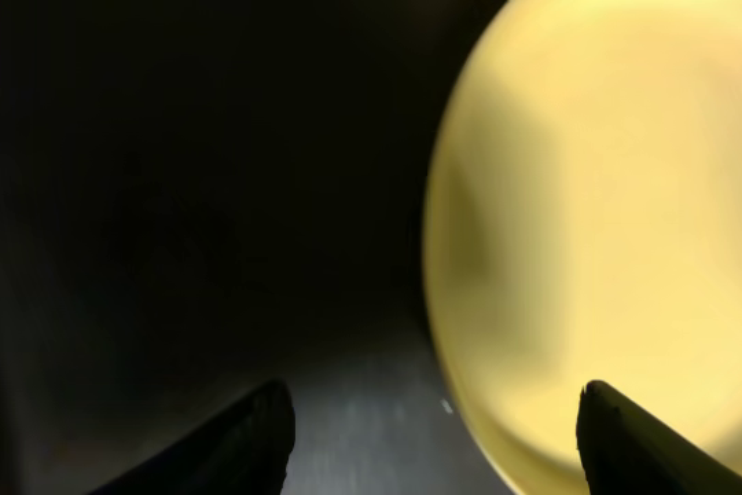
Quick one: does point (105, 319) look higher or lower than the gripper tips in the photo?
Higher
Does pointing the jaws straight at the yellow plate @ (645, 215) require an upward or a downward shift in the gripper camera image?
Up
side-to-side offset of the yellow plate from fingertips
Right by 7.2 cm
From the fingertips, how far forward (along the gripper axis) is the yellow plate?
6.7 cm
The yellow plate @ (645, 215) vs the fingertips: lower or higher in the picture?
Higher
